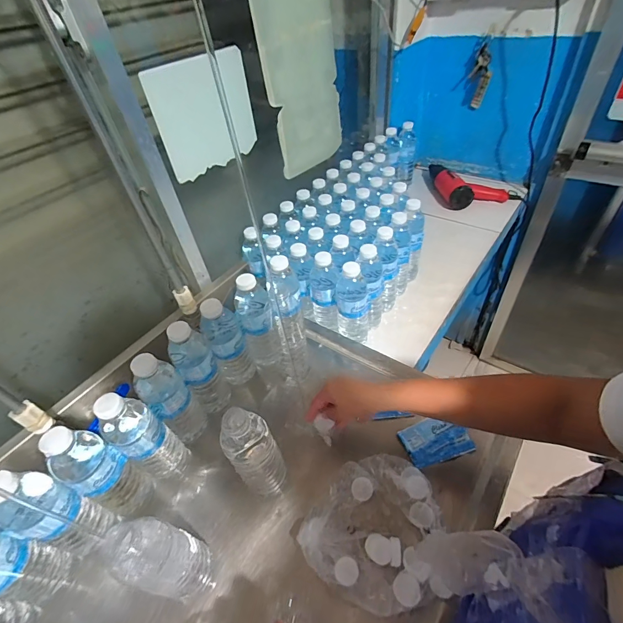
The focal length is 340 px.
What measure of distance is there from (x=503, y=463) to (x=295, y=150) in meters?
0.751

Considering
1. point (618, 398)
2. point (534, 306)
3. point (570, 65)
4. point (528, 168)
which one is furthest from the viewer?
point (534, 306)

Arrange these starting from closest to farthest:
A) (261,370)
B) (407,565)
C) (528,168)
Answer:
(407,565), (261,370), (528,168)

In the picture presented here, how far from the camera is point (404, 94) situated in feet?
3.531

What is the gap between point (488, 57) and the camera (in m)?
0.963

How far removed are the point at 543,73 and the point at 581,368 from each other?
1.355 meters

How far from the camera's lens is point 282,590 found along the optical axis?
0.436m

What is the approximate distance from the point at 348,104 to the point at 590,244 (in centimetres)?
172.0

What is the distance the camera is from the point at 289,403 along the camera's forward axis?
638 mm

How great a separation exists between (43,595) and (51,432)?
0.243m

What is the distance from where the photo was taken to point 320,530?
1.536 feet

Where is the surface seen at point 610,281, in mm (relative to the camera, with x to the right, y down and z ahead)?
(1693, -169, 1918)

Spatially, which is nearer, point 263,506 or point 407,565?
point 407,565

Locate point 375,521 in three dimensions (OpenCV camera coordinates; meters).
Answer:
(0.091, 0.298, 0.480)

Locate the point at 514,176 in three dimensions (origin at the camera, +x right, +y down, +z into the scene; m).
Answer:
(0.683, -0.451, 1.156)

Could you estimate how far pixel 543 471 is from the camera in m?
0.660

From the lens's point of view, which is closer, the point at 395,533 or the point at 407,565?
the point at 407,565

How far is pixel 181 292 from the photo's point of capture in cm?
56.1

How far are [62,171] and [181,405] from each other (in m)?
0.549

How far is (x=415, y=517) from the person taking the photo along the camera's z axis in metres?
0.469

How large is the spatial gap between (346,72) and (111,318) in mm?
976

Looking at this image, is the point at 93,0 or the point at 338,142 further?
the point at 338,142

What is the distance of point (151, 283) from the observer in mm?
696
